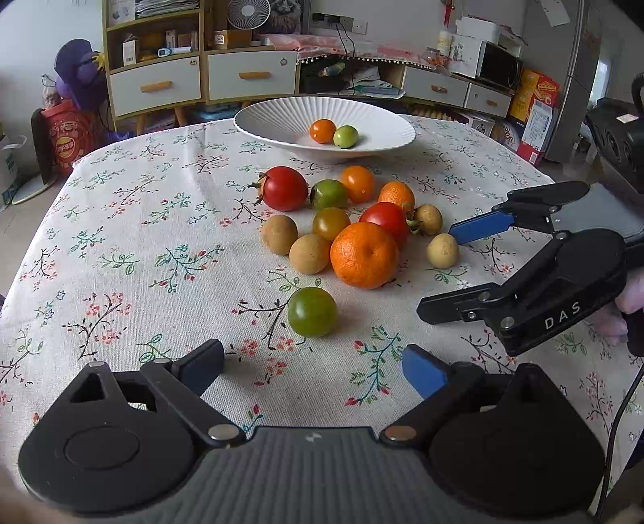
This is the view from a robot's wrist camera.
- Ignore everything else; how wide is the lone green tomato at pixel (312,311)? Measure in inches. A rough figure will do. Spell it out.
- One inch.
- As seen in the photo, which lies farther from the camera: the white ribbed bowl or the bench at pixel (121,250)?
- The white ribbed bowl.
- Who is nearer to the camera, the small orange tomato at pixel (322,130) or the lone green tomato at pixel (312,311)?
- The lone green tomato.
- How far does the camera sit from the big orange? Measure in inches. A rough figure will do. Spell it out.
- Seven inches.
